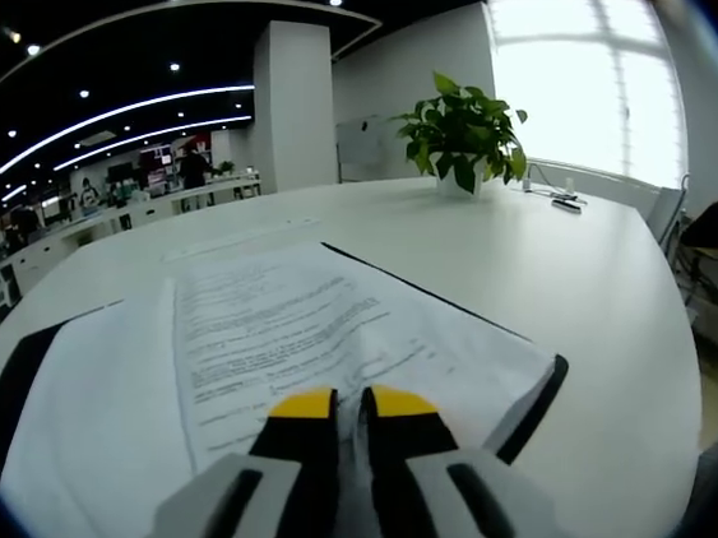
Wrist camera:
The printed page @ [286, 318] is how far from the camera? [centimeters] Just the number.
18
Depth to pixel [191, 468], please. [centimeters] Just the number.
7
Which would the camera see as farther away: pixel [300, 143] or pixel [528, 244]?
pixel [300, 143]
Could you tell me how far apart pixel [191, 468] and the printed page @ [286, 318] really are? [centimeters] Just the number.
12
